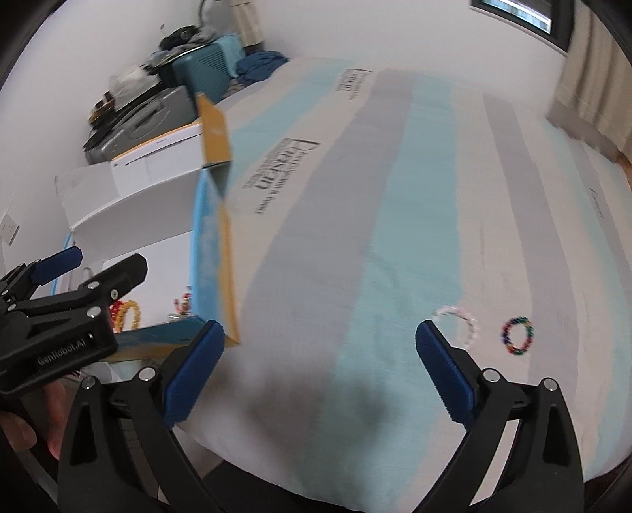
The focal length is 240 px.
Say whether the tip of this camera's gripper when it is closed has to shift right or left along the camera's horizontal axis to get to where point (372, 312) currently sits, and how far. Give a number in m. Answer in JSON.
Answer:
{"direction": "right", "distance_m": 0.064}

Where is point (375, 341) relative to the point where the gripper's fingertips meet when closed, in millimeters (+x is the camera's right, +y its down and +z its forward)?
(66, 70, 161)

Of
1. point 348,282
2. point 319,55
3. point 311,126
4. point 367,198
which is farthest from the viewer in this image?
point 319,55

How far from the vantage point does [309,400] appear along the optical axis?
255 mm

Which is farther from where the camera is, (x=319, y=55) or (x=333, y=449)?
(x=319, y=55)

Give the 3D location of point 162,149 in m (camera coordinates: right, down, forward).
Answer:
(-0.391, -0.263, 0.460)

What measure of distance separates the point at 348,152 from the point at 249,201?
251 millimetres

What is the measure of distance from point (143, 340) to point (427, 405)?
13.74 inches

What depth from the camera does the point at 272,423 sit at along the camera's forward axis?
241 millimetres

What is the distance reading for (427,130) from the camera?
57.1cm

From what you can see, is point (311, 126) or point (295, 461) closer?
point (295, 461)

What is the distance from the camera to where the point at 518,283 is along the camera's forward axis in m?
0.311

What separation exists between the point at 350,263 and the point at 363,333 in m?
0.105

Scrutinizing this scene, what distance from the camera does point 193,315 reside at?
0.194 metres

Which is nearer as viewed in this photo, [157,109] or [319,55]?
[157,109]

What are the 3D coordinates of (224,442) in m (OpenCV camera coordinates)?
(-0.127, 0.238, 0.226)

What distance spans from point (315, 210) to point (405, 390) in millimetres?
313

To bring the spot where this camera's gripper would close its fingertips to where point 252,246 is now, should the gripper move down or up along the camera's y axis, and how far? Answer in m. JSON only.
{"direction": "up", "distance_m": 0.054}

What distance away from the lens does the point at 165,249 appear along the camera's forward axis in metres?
0.383

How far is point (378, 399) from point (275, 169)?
46.0cm

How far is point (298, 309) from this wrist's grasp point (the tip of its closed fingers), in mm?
194

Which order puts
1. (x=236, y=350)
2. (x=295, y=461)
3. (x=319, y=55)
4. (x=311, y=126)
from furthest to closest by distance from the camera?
(x=319, y=55)
(x=311, y=126)
(x=236, y=350)
(x=295, y=461)

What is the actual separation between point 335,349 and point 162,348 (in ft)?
0.741

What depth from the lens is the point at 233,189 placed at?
459 millimetres

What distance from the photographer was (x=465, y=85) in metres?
0.720

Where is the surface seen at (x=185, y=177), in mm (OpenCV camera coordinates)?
(-208, -121, 314)

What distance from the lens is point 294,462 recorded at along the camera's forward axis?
21.4 centimetres
